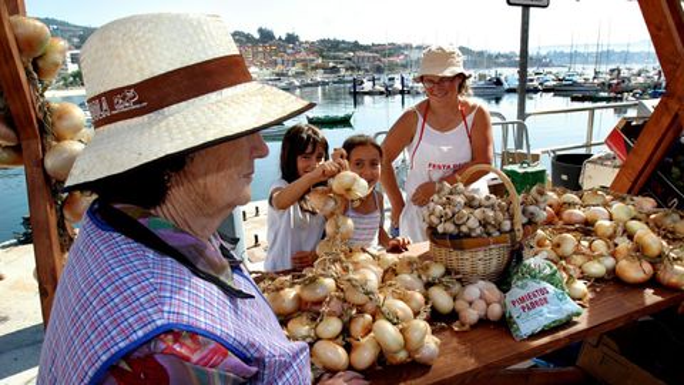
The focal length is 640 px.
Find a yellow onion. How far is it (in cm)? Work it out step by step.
Position in the image: (29, 36)
Endpoints: (17, 14), (37, 54)
Size in the image = √((37 - 17)² + (54 - 14)²) = 45 px
True size ≈ 9.8 cm
Distance = focal length · true size / size in the image = 640 · 9.8 / 45 = 139.4 cm
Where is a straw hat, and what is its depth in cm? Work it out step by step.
Position in the image: (168, 93)
Endpoints: (89, 107), (308, 101)
Size in the image = √((308 - 89)² + (107 - 101)²) = 219 px
True size ≈ 33.5 cm
Distance = focal length · true size / size in the image = 640 · 33.5 / 219 = 97.9 cm
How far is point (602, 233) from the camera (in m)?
1.750
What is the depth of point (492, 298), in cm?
146.1
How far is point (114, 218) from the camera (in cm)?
95.1
